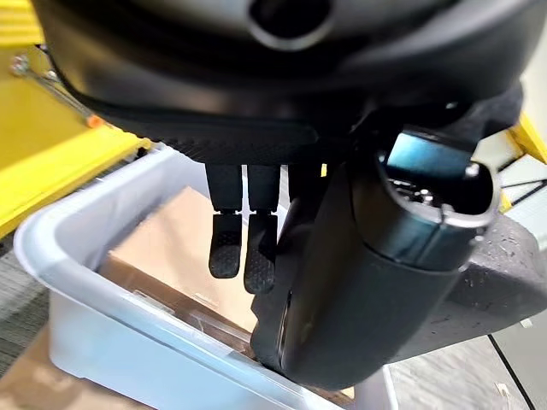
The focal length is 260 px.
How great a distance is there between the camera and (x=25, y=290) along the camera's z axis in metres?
0.493

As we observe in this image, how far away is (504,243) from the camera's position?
0.111 m

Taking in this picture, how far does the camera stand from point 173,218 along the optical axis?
40.1cm

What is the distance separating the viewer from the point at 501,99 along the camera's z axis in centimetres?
5.1

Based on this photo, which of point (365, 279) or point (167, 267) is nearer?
point (365, 279)

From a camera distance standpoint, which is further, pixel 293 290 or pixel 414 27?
pixel 293 290

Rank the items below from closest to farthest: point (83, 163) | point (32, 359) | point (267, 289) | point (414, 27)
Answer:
point (414, 27), point (267, 289), point (32, 359), point (83, 163)

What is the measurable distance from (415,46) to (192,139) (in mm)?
53

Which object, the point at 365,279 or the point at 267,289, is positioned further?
the point at 267,289

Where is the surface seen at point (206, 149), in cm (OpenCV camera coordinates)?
(-2.4, -1.9, 7.7)

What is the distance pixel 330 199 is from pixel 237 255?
0.082 meters

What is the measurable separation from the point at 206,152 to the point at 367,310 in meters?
0.063

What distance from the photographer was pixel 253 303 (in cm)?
16.5

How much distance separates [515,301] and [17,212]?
2.104 ft

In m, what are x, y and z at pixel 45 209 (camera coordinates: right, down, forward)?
(-0.226, -0.005, 0.244)

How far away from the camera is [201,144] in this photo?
0.073m

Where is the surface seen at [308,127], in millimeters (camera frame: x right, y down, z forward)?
(5, -19, 56)

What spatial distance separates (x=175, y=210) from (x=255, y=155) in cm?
37.2

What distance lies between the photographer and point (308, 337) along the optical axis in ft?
0.267

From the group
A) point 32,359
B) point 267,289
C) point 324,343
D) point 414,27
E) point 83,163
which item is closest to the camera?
point 414,27

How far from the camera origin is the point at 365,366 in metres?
0.079

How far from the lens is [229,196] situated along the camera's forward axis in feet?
0.444

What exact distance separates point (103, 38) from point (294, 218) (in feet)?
0.255
